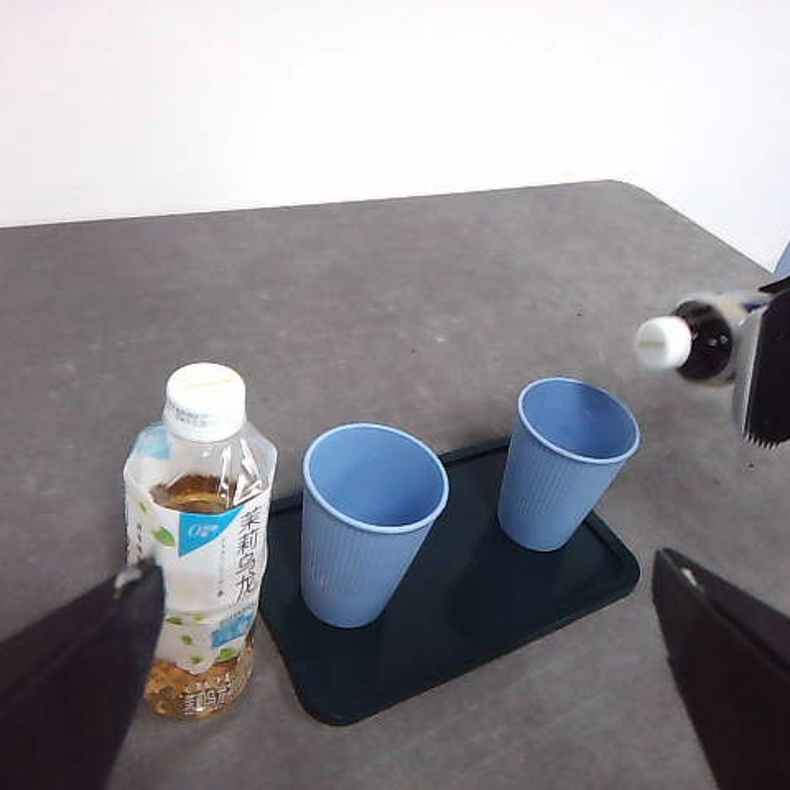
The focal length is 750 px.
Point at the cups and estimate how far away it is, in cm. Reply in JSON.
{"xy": [573, 463], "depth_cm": 47.5}
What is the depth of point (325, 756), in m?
0.41
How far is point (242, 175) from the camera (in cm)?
82.7
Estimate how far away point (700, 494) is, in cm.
63.7
